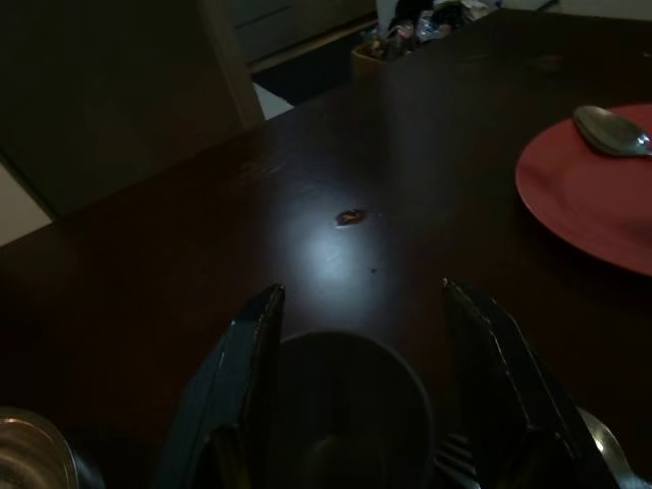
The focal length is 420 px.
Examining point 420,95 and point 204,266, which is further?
point 420,95

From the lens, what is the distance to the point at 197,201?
0.48 meters

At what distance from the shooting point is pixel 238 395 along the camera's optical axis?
7.0 centimetres

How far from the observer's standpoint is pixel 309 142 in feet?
1.71

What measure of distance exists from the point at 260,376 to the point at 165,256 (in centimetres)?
37.0

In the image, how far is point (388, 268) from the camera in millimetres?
331

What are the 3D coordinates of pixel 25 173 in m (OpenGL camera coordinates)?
(-0.654, 0.149, -0.886)

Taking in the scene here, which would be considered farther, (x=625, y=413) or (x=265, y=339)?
(x=625, y=413)

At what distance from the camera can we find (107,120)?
35.53 inches

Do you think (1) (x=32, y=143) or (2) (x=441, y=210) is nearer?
(2) (x=441, y=210)

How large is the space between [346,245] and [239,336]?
0.29 metres

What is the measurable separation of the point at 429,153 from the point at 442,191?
0.07 meters

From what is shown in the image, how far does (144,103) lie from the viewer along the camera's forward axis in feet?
2.99

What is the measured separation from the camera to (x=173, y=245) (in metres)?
0.42

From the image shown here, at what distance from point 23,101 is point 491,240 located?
966 mm

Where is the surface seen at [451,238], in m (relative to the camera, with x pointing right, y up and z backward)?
(0.099, 0.003, -0.336)

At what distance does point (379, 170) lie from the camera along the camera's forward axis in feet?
1.44
